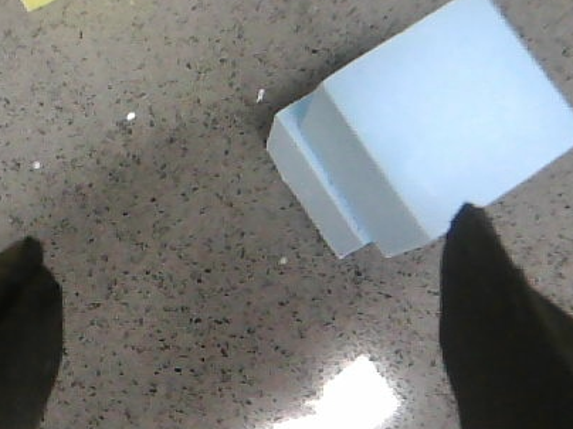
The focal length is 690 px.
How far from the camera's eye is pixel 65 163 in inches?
12.30

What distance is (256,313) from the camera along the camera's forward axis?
311mm

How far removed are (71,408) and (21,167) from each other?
0.347ft

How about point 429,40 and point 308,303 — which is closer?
point 429,40

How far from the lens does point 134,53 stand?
322mm

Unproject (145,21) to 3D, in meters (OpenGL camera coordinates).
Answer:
(-0.068, 0.092, -0.325)

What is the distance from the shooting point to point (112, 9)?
1.063ft

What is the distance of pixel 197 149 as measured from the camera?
0.32 metres

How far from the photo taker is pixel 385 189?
21.3 cm

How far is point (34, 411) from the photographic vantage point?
10.5 cm

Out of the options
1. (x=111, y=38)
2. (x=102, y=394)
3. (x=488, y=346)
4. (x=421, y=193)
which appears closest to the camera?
(x=488, y=346)

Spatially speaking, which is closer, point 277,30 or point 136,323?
point 136,323

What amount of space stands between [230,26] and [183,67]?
0.03 meters

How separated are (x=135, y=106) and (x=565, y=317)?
25.9 cm

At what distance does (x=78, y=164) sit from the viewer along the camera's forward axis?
0.31 meters

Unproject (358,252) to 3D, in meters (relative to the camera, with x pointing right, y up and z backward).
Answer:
(0.032, -0.017, -0.319)

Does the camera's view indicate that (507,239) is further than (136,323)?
Yes

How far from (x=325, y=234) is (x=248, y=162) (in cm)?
4.9

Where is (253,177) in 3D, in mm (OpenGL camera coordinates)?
(-15, 17, -319)

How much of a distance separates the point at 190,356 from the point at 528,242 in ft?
0.53

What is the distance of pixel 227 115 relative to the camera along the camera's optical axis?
32.2 cm

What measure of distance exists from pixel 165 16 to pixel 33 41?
0.06 metres

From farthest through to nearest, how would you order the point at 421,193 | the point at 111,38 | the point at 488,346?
the point at 111,38, the point at 421,193, the point at 488,346
